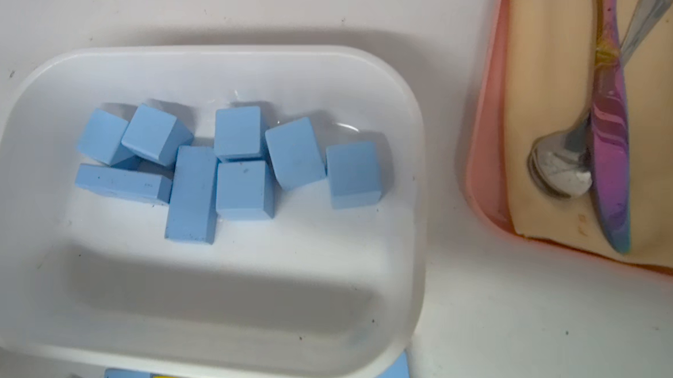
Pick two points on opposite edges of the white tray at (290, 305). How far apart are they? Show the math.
Physical span ≈ 16.4 cm
Endpoints: (189, 375), (200, 47)
Span in pixels = √((200 - 189)² + (375 - 47)²) = 328 px
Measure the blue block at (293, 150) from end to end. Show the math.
Physical span ≈ 3.7 cm
Endpoints: (285, 124), (304, 184)
Span in pixels = √((304 - 285)² + (184 - 124)²) = 63 px
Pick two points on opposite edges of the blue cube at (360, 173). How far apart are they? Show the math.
Physical span ≈ 3.1 cm
Endpoints: (328, 178), (380, 171)
Span in pixels = √((380 - 328)² + (178 - 171)²) = 52 px
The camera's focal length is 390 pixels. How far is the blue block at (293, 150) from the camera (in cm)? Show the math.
Depth = focal length × physical span / span in pixels = 390 × 3.7 / 63 = 22.9 cm
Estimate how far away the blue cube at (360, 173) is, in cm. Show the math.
Depth = focal length × physical span / span in pixels = 390 × 3.1 / 52 = 23.2 cm
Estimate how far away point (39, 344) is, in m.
0.20
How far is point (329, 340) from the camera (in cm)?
23.5
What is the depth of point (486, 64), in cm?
25.3
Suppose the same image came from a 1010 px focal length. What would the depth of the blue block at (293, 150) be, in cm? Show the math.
Depth = focal length × physical span / span in pixels = 1010 × 3.7 / 63 = 59.3 cm
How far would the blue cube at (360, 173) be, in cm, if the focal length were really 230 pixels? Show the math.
Depth = focal length × physical span / span in pixels = 230 × 3.1 / 52 = 13.7 cm
